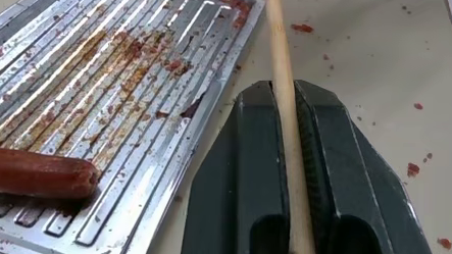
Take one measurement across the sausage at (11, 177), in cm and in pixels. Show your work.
Real size ≈ 1.7 cm
Edge pixels: (10, 193), (13, 150)
Size in the image = √((13 − 10)² + (193 − 150)²) = 43 px
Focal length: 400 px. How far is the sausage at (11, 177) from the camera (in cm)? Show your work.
Distance = focal length × real size / size in the image = 400 × 1.7 / 43 = 15.8 cm
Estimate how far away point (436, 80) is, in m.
0.262
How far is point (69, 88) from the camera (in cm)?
21.1
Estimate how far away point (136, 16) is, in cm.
26.7
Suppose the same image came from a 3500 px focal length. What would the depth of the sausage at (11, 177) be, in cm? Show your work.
Distance = focal length × real size / size in the image = 3500 × 1.7 / 43 = 138.4 cm
